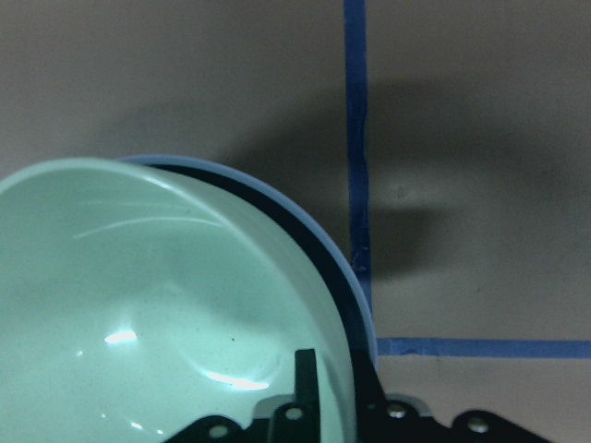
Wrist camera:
Seen from the camera, point x=504, y=131 lies at a depth of 19.7 cm.
Seen from the camera, point x=123, y=337 lies at a depth of 20.3 cm.
Seen from the camera, point x=77, y=341 lies at a depth of 19.3 cm.
Seen from the camera, point x=55, y=58 lies at a depth of 21.9 cm.
Seen from the camera, point x=54, y=113 lies at a depth of 22.5 cm.
Seen from the camera, point x=61, y=294 lies at a depth of 18.4 cm.
